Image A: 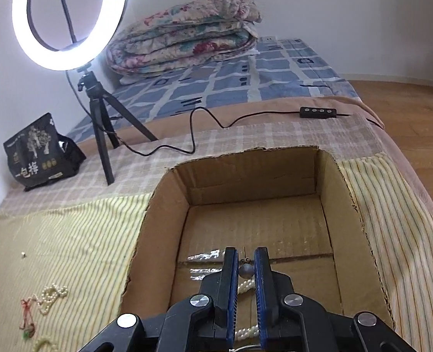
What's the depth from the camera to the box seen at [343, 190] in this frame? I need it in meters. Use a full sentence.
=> The distance from the camera to the box seen at [343, 190] comes out to 0.173 m.
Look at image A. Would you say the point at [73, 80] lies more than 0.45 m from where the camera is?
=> Yes.
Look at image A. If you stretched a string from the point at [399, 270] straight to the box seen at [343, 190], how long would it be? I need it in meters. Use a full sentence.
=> The actual distance between the point at [399, 270] and the box seen at [343, 190] is close to 0.096 m.
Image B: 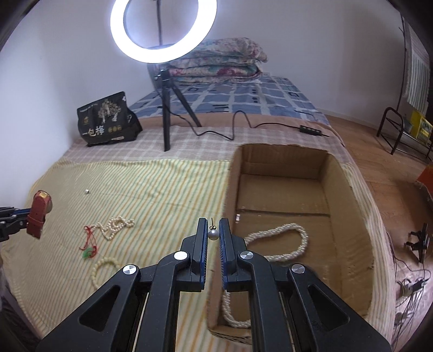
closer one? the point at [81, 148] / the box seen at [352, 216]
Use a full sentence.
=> The point at [81, 148] and the box seen at [352, 216] differ in depth, and the closer of them is the box seen at [352, 216].
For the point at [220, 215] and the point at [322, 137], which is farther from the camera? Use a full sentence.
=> Comparing the point at [322, 137] and the point at [220, 215], the more distant object is the point at [322, 137].
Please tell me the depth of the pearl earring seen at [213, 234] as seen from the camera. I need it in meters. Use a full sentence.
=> The range from the camera to the pearl earring seen at [213, 234] is 0.114 m.
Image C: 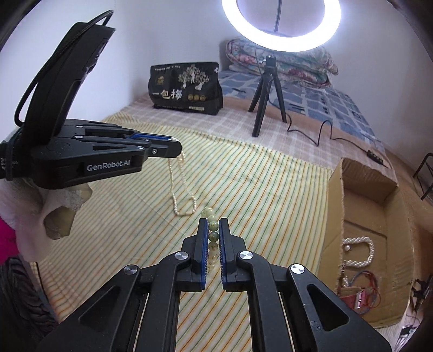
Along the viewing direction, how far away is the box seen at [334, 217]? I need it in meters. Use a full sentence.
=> The depth at the box seen at [334, 217] is 0.182 m.
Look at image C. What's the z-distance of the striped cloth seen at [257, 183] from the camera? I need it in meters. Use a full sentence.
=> In camera coordinates, the striped cloth seen at [257, 183] has a depth of 0.269 m.
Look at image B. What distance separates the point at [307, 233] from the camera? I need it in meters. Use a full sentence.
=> The point at [307, 233] appears at a camera distance of 0.198 m.
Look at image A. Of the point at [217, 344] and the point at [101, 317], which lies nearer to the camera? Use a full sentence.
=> Looking at the point at [217, 344] and the point at [101, 317], what sits nearer the lens is the point at [217, 344].
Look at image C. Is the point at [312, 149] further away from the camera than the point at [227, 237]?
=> Yes.
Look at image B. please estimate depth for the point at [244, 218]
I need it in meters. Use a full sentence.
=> The distance between the lens and the point at [244, 218] is 0.228 m.
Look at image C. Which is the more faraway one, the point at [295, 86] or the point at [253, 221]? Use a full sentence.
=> In terms of distance to the camera, between the point at [295, 86] and the point at [253, 221] the larger belongs to the point at [295, 86].
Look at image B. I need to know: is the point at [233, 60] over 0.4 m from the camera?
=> Yes.
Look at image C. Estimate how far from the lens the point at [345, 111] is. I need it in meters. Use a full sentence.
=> From the lens, the point at [345, 111] is about 0.623 m away.
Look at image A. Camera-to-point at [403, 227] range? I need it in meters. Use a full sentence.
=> The camera sees the point at [403, 227] at a depth of 0.184 m.
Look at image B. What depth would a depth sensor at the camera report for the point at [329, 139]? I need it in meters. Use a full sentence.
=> The picture puts the point at [329, 139] at a depth of 0.363 m.
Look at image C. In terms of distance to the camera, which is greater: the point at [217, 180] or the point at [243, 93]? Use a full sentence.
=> Of the point at [217, 180] and the point at [243, 93], the more remote from the camera is the point at [243, 93].
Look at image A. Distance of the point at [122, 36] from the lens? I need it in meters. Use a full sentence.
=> The point at [122, 36] sits 0.911 m from the camera.
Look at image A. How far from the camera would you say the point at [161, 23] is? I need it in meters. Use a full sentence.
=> The picture puts the point at [161, 23] at a depth of 0.868 m.
